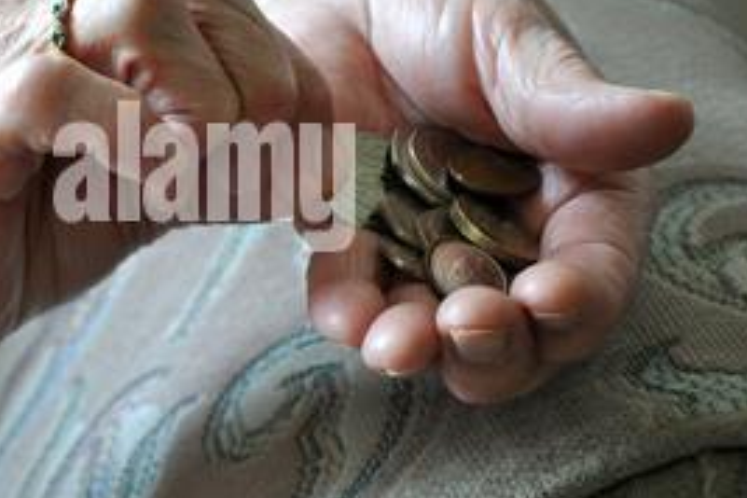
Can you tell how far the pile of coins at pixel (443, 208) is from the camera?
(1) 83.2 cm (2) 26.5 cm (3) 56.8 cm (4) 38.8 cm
(3)
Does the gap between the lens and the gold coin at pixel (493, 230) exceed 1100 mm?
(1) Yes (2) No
(2)
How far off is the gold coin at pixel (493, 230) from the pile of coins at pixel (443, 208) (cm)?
1.4 cm
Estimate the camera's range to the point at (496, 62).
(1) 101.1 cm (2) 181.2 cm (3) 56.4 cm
(3)
